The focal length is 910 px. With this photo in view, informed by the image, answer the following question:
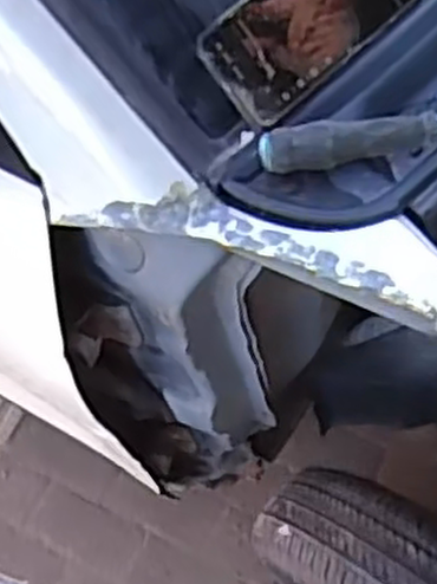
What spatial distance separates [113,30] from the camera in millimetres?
594

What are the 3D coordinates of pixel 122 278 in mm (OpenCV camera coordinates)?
(-71, -10, 682)

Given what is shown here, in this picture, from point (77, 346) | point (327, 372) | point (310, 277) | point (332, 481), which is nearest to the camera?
point (310, 277)

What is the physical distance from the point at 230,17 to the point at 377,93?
11.5 centimetres

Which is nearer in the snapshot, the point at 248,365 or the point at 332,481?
the point at 248,365

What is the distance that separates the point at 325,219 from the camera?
0.607 meters

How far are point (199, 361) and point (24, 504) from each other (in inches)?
34.66

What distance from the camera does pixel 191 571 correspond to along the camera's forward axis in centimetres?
146.7

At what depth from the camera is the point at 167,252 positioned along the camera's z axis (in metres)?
0.646

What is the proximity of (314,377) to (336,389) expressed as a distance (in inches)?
1.32

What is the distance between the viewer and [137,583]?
1.473 meters

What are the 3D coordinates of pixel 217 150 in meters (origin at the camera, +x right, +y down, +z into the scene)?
(0.000, -0.096, 0.624)

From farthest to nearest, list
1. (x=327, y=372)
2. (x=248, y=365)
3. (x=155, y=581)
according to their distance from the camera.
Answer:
(x=155, y=581)
(x=327, y=372)
(x=248, y=365)

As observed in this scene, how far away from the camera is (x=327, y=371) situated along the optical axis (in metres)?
1.172

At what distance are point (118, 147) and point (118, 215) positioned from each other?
1.90 inches

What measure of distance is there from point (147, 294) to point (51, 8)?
8.43 inches

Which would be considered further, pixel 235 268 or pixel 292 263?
pixel 235 268

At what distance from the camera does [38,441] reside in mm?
1586

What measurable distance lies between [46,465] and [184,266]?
3.322 ft

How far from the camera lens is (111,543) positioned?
4.941ft

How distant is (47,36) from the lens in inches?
22.59

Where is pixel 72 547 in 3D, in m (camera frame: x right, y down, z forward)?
(-0.242, 0.425, 1.516)

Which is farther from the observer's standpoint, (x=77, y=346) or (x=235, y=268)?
(x=77, y=346)
